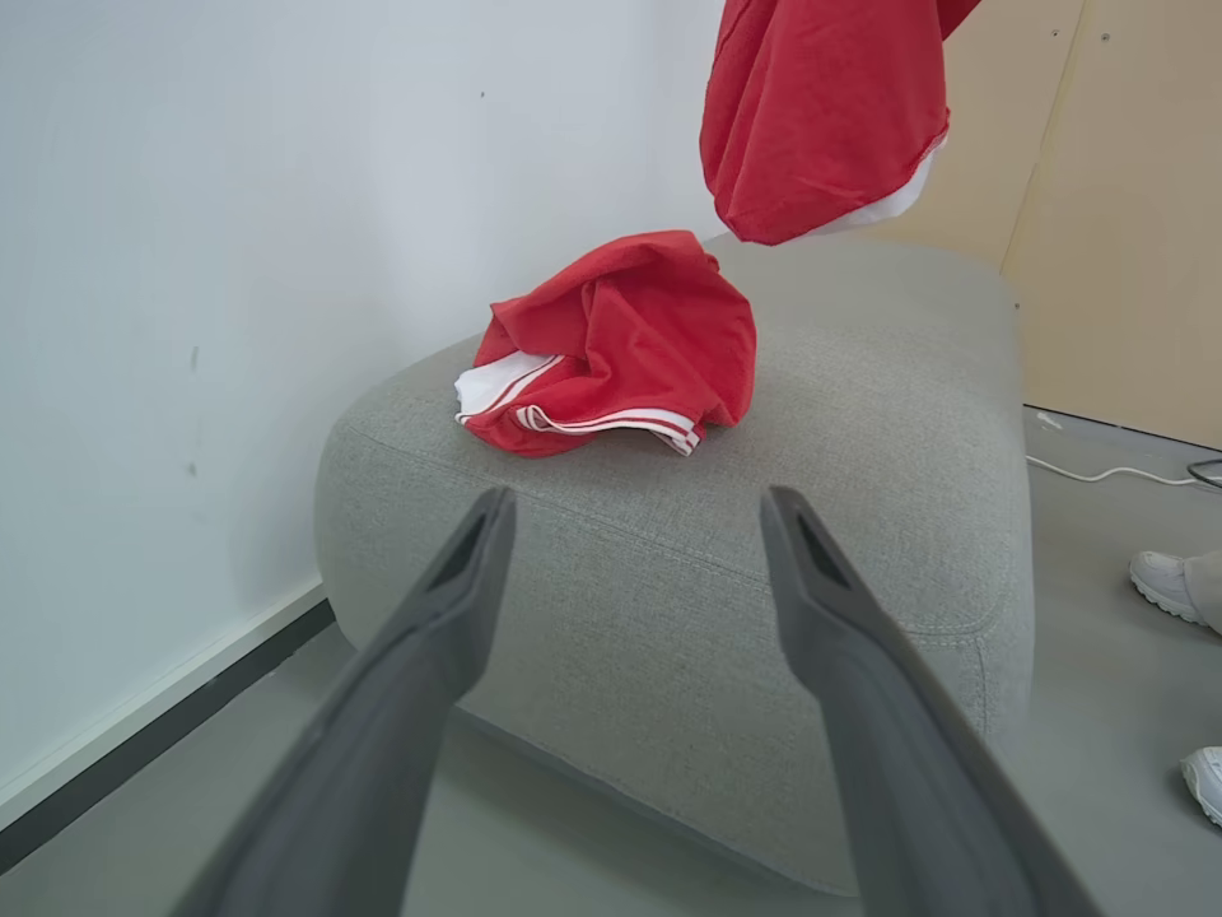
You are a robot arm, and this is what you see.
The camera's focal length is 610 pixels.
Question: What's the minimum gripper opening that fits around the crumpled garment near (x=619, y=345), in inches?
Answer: My estimate is 5.0 inches.

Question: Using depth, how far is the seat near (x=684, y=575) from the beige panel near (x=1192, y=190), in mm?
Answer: roughly 1465 millimetres

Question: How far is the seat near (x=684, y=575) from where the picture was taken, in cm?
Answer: Maybe 38.3 centimetres.

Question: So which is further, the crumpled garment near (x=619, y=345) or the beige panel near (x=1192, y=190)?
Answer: The beige panel is more distant.

